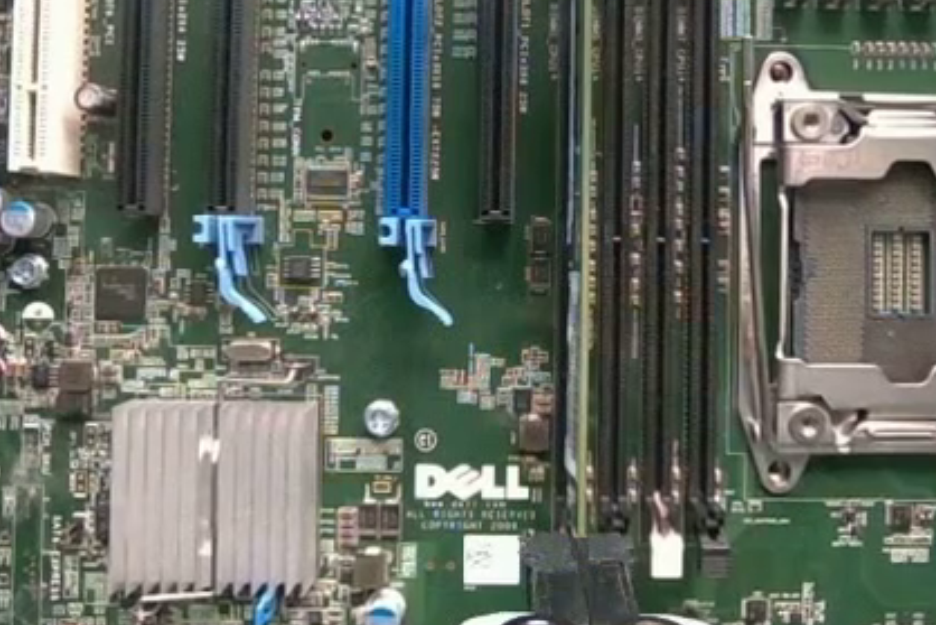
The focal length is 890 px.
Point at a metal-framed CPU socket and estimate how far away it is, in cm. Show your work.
Pixel: (901, 263)
Edges: (901, 95), (901, 453)
Size in pixels = 453 - 95 = 358 px
True size ≈ 8.5 cm
Distance from the camera = focal length · true size / size in pixels = 890 · 8.5 / 358 = 21.1 cm
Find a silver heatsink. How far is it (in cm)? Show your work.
Pixel: (216, 498)
Edges: (113, 496), (321, 496)
Size in pixels = 321 - 113 = 208 px
True size ≈ 4.6 cm
Distance from the camera = focal length · true size / size in pixels = 890 · 4.6 / 208 = 19.7 cm
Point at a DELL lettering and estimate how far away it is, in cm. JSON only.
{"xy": [473, 484], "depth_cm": 20.9}
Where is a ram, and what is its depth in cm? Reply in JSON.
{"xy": [583, 193], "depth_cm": 18.3}
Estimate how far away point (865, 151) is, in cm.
20.4
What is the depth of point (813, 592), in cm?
21.0
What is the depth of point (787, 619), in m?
0.209
